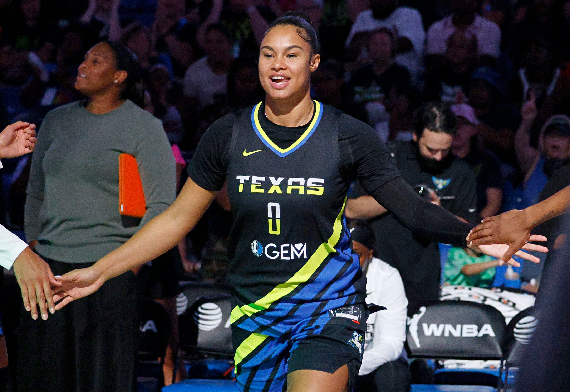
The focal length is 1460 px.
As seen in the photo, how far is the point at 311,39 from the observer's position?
6.14 m

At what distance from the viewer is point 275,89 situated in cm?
598

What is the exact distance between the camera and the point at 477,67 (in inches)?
562

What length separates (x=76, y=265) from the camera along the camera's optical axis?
7.76 metres

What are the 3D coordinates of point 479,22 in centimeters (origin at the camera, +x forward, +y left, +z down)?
(1480, -197, -176)

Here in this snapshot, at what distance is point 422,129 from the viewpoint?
1023 centimetres

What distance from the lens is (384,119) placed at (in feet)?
46.2

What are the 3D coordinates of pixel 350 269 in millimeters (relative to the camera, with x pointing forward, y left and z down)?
(5969, -269, 301)

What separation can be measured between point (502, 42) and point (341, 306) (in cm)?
1005

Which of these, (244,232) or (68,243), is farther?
(68,243)

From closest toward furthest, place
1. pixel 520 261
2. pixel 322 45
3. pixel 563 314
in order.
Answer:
pixel 563 314 < pixel 520 261 < pixel 322 45

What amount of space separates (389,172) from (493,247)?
1.71 feet

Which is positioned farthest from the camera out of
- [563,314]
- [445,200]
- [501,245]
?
[445,200]

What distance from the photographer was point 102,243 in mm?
7785

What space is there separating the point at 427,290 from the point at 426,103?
1.36 m

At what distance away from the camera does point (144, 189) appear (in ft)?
26.3

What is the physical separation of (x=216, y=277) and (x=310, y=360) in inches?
239

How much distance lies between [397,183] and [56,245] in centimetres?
257

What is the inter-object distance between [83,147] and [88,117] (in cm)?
30

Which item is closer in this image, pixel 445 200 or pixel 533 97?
pixel 445 200

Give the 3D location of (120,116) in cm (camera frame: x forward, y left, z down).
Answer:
(809, 91, -44)

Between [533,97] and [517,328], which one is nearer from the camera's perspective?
[517,328]

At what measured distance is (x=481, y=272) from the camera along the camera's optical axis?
11.4 meters
